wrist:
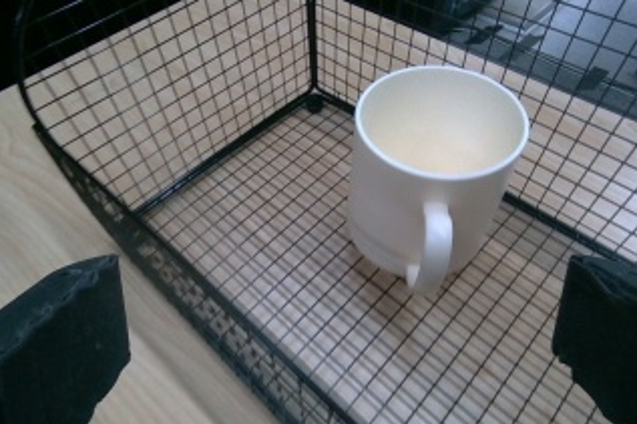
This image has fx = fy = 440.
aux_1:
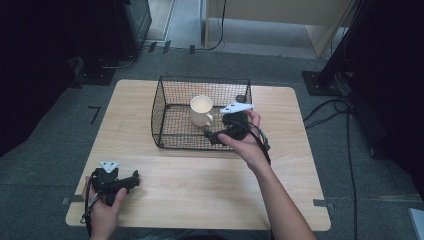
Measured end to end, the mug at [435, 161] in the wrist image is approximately 11.4 cm.
